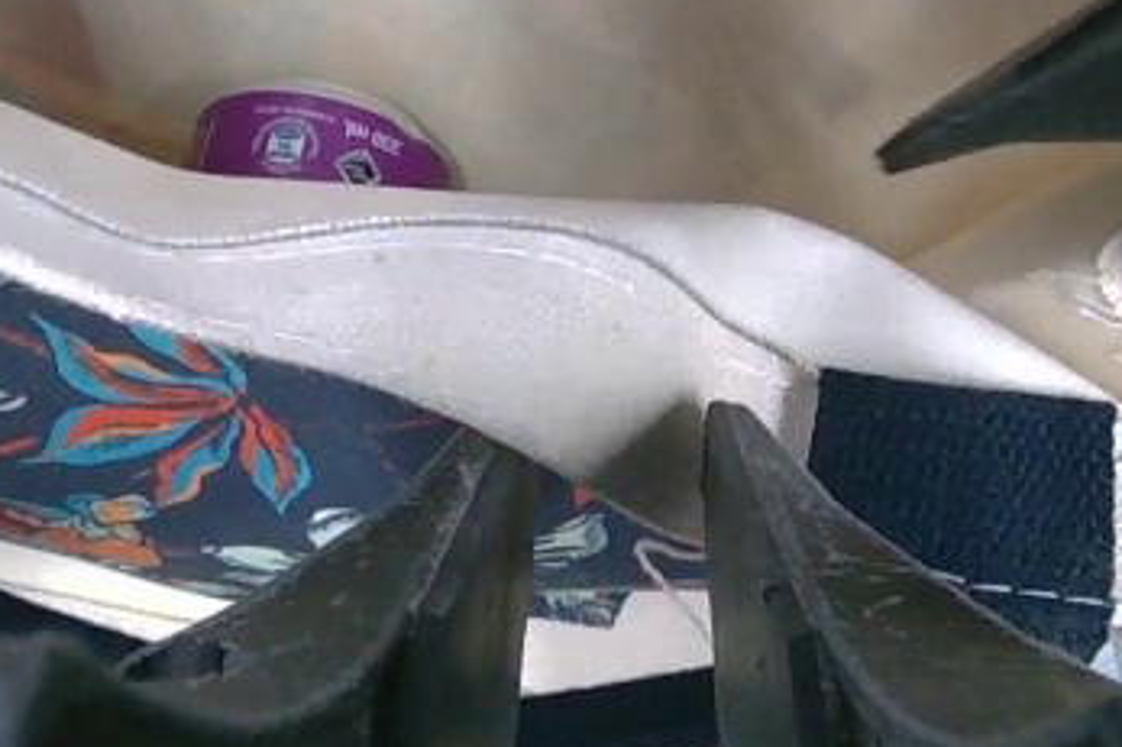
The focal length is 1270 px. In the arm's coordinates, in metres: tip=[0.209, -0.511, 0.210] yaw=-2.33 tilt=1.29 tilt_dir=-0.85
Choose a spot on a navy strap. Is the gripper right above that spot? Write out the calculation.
Navy strap: pixel (961, 480)
Spot straight below the gripper: (644, 436)
Gap right in the image ~ 0.037 m
Gap up in the image ~ -0.005 m
Image right, in the arm's axes = (cos(yaw), sin(yaw)) = (cos(-2.33), sin(-2.33)) = (-0.688, -0.725)
Image up, in the arm's axes = (-sin(yaw), cos(yaw)) = (0.725, -0.688)
Move = gap right * image right + gap up * image up = 0.037 * (-0.688, -0.725) + (-0.005) * (0.725, -0.688) = (-0.029, -0.023) m
New position = tip + move = (0.209, -0.511) + (-0.029, -0.023) = (0.180, -0.534) m
Length of the move = sqrt((-0.029)**2 + (-0.023)**2) = 0.037 m
Lined up (within 0.02 m)? 0.037 >= 0.02, so no
